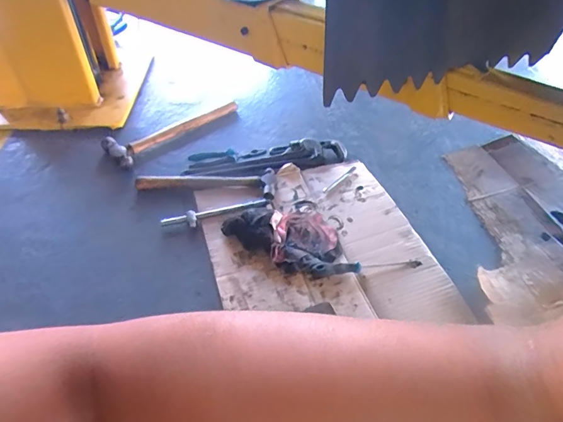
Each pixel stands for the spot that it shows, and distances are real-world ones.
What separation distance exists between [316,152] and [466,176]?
1.278ft

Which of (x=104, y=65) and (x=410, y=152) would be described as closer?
(x=410, y=152)

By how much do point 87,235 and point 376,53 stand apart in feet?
2.312

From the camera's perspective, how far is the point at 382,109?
1.275m

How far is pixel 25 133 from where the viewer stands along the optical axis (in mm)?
1100

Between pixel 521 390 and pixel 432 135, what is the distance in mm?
1089

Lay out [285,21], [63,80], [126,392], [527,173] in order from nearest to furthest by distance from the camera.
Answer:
[126,392], [285,21], [527,173], [63,80]

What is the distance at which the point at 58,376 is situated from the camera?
198mm

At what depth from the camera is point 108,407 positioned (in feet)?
0.656

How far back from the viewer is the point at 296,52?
2.216 ft

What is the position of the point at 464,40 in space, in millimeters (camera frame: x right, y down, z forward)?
(250, -233, 541)

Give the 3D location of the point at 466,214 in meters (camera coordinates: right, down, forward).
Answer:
(0.438, 0.008, 0.938)

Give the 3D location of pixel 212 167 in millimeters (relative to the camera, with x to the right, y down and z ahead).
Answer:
(-175, -109, 1003)

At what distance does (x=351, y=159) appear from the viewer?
42.20 inches

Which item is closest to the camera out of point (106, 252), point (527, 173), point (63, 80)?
point (106, 252)

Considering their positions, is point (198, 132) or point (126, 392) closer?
point (126, 392)

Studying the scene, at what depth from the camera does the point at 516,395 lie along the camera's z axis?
6.33 inches

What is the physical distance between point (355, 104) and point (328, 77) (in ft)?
2.818

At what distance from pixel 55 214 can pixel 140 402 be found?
2.735 ft

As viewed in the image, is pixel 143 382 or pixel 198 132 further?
pixel 198 132

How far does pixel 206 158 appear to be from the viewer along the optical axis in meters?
1.028

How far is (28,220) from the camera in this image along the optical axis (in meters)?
0.877

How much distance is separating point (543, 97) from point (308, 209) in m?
0.505
